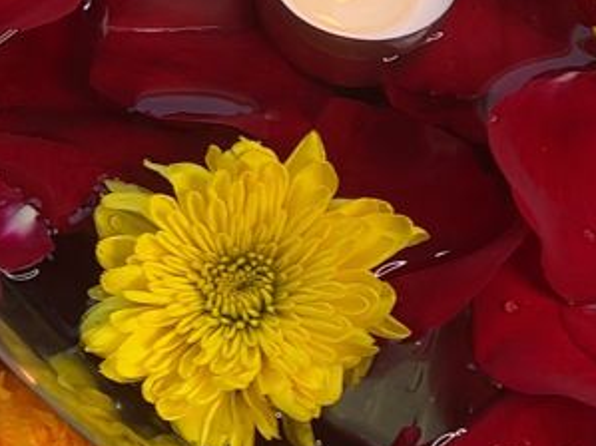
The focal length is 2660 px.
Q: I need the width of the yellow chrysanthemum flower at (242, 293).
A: Best guess: 5.9 centimeters.
